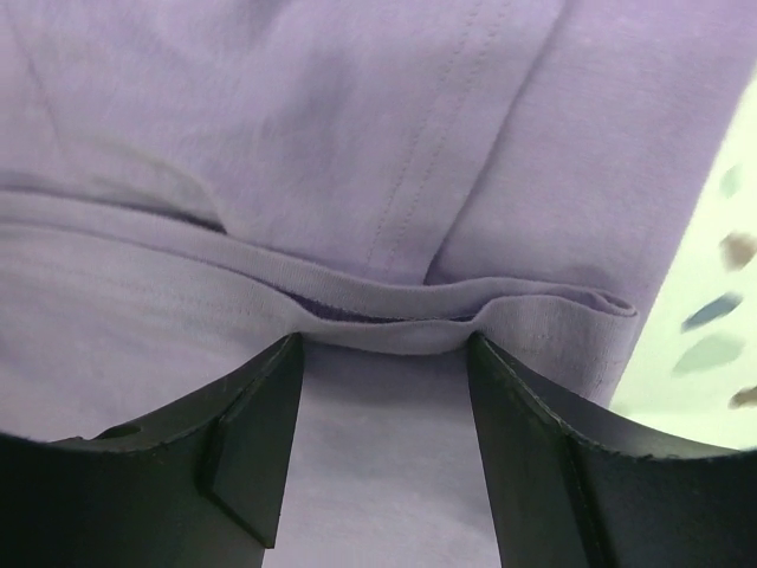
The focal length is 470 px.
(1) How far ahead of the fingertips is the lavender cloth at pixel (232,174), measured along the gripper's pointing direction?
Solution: Looks like 3.2 cm.
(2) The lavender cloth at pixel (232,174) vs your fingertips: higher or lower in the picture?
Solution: The lavender cloth at pixel (232,174) is higher in the picture.
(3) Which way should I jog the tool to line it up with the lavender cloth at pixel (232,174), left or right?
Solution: Easy: left.
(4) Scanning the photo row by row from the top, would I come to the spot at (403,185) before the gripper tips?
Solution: Yes.
